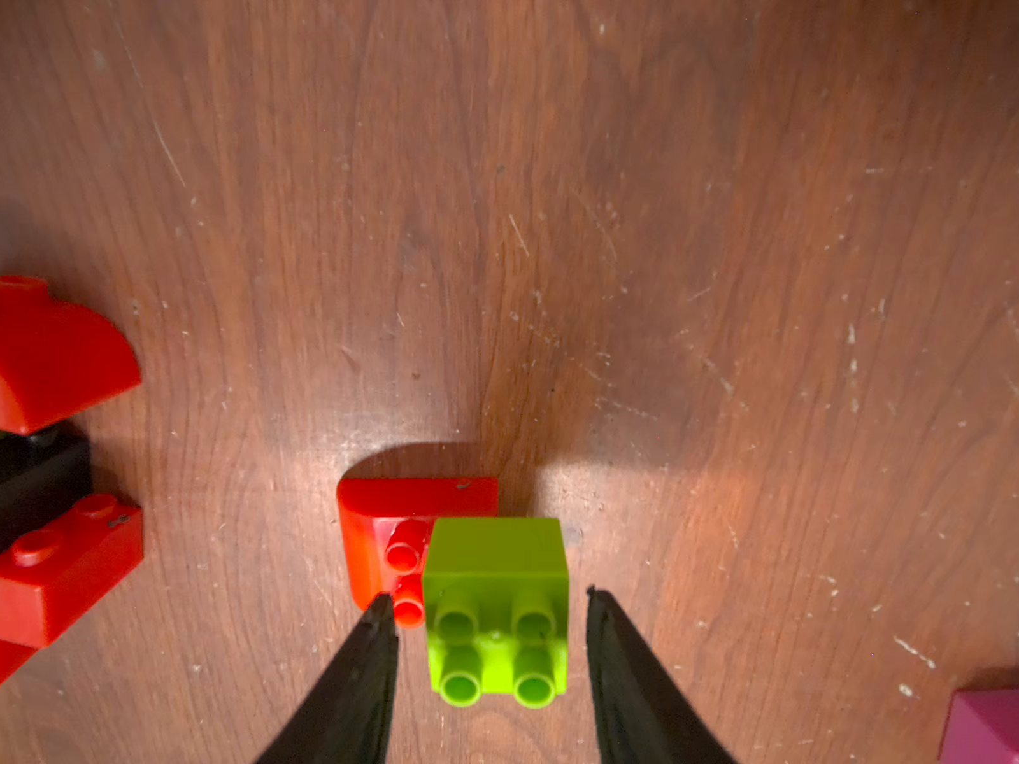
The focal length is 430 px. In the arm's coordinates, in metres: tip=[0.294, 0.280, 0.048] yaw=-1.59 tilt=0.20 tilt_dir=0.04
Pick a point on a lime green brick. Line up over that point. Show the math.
Lime green brick: at (495, 595)
Where the gripper would land: (499, 619)
Offset right in the image ≈ -0.001 m
Offset up in the image ≈ 0.010 m
Image right, in the arm's axes = (cos(yaw), sin(yaw)) = (cos(-1.59), sin(-1.59)) = (-0.019, -1.000)
Image up, in the arm's axes = (-sin(yaw), cos(yaw)) = (1.000, -0.019)
Move = offset right · image right + offset up · image up = -0.001 · (-0.019, -1.000) + 0.010 · (1.000, -0.019) = (0.010, 0.001) m
Target = tip + move = (0.294, 0.280) + (0.010, 0.001) = (0.304, 0.281) m
Length of the move = √(0.010² + 0.001²) = 0.010 m
Lined up before the move (within 0.02 m)? 0.010 < 0.02, so yes
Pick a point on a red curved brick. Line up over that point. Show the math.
Red curved brick: at (383, 523)
Where the gripper would land: (499, 619)
Offset right in the image ≈ -0.031 m
Offset up in the image ≈ 0.008 m
Image right, in the arm's axes = (cos(yaw), sin(yaw)) = (cos(-1.59), sin(-1.59)) = (-0.019, -1.000)
Image up, in the arm's axes = (-sin(yaw), cos(yaw)) = (1.000, -0.019)
Move = offset right · image right + offset up · image up = -0.031 · (-0.019, -1.000) + 0.008 · (1.000, -0.019) = (0.009, 0.031) m
Target = tip + move = (0.294, 0.280) + (0.009, 0.031) = (0.303, 0.311) m
Length of the move = √(0.009² + 0.031²) = 0.032 m
Lined up before the move (within 0.02 m)? 0.032 ≥ 0.02, so no
